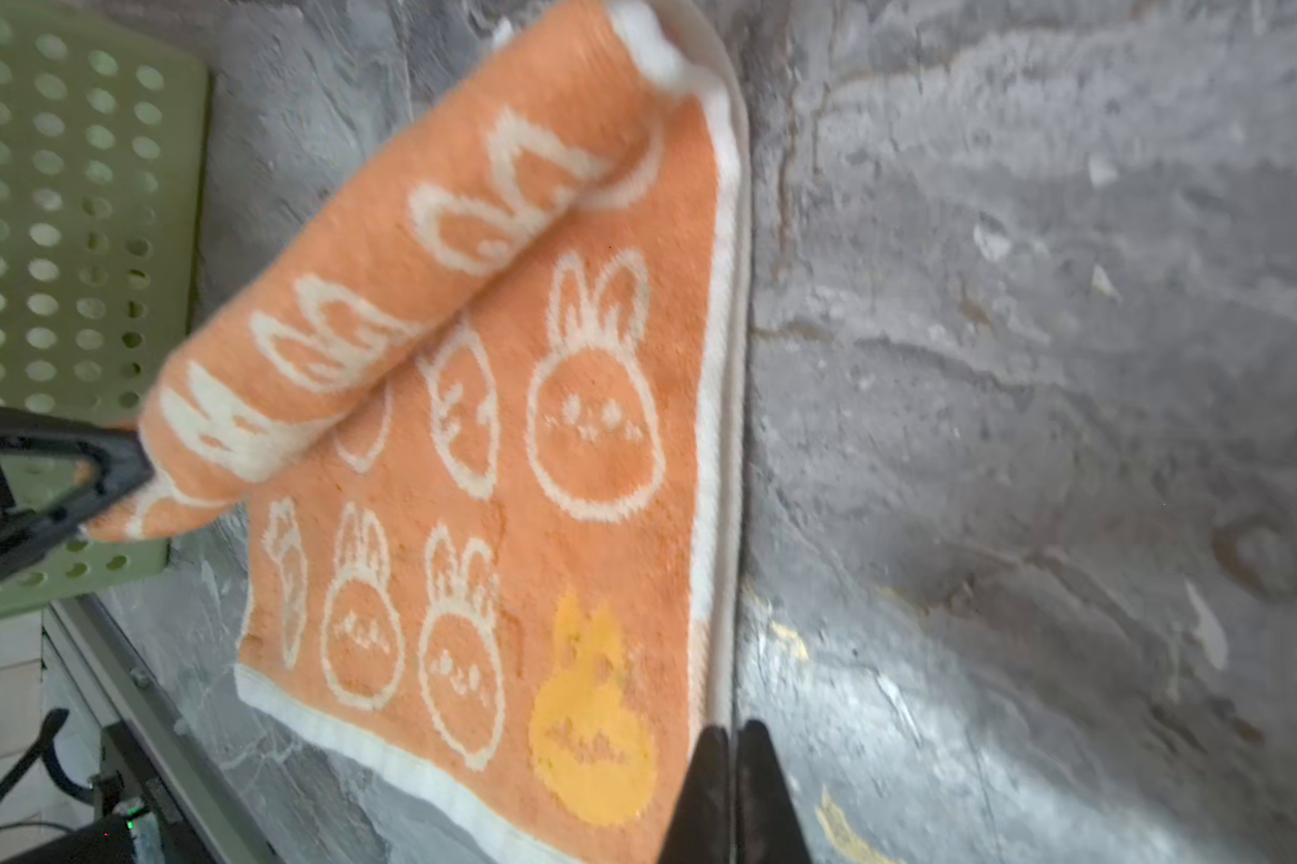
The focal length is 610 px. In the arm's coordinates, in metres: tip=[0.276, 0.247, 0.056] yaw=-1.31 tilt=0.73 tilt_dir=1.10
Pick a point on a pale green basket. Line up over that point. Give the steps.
Pale green basket: pixel (73, 104)
Where the gripper would land: (836, 661)
Offset right in the image ≈ -0.332 m
Offset up in the image ≈ 0.176 m
Image right, in the arm's axes = (cos(yaw), sin(yaw)) = (cos(-1.31), sin(-1.31)) = (0.258, -0.966)
Image up, in the arm's axes = (-sin(yaw), cos(yaw)) = (0.966, 0.258)
Move = offset right * image right + offset up * image up = -0.332 * (0.258, -0.966) + 0.176 * (0.966, 0.258) = (0.084, 0.366) m
New position = tip + move = (0.276, 0.247) + (0.084, 0.366) = (0.360, 0.613) m
Length of the move = sqrt(0.084^2 + 0.366^2) = 0.376 m
Lined up already (within 0.02 m)? 0.376 >= 0.02, so no
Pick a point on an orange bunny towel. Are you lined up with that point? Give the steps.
Orange bunny towel: pixel (460, 399)
Where the gripper would land: (836, 661)
Offset right in the image ≈ -0.121 m
Offset up in the image ≈ 0.054 m
Image right, in the arm's axes = (cos(yaw), sin(yaw)) = (cos(-1.31), sin(-1.31)) = (0.258, -0.966)
Image up, in the arm's axes = (-sin(yaw), cos(yaw)) = (0.966, 0.258)
Move = offset right * image right + offset up * image up = -0.121 * (0.258, -0.966) + 0.054 * (0.966, 0.258) = (0.021, 0.131) m
New position = tip + move = (0.276, 0.247) + (0.021, 0.131) = (0.297, 0.378) m
Length of the move = sqrt(0.021^2 + 0.131^2) = 0.133 m
Lined up (within 0.02 m)? 0.133 >= 0.02, so no
